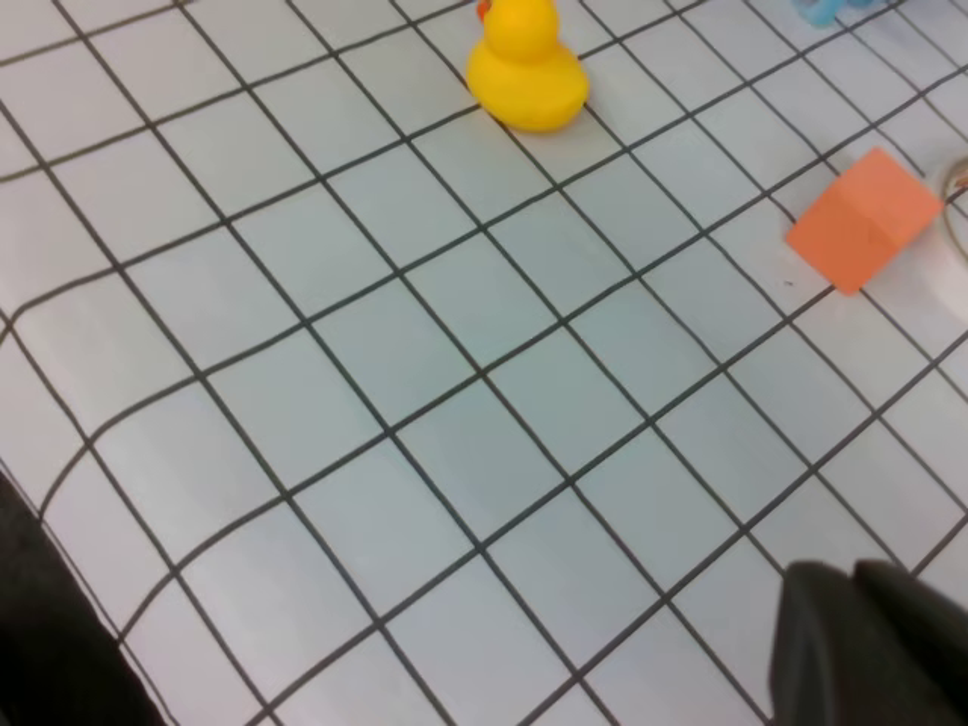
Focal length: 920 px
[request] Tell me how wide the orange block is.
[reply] Around 0.035 m
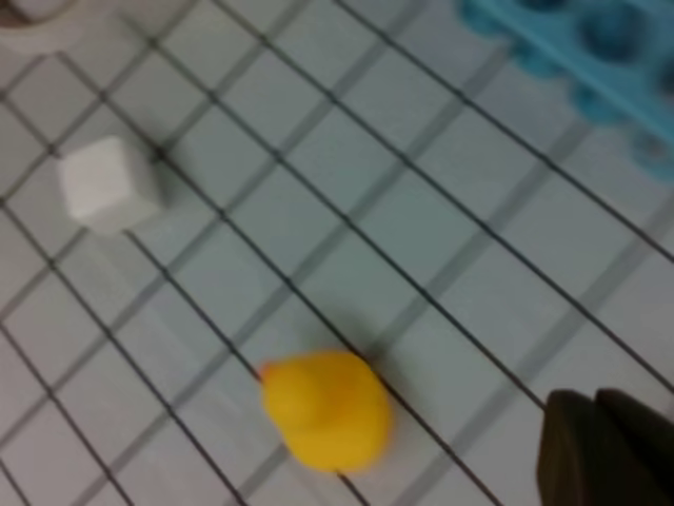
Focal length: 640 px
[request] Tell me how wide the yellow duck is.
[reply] Around 0.048 m
